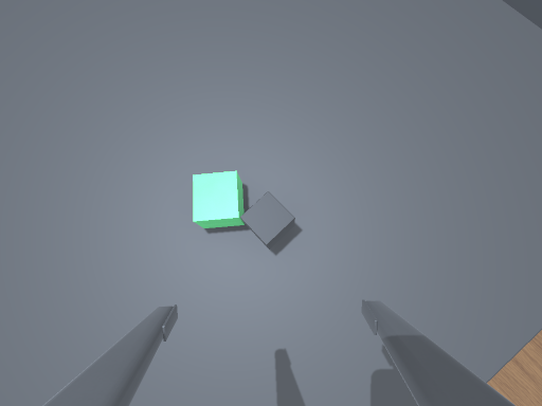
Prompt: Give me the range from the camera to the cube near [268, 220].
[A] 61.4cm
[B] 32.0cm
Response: B

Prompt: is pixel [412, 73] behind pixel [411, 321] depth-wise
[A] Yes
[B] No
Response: A

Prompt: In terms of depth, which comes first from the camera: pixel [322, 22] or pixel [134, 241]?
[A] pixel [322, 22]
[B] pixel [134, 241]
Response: B

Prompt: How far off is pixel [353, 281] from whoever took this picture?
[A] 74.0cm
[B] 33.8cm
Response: B

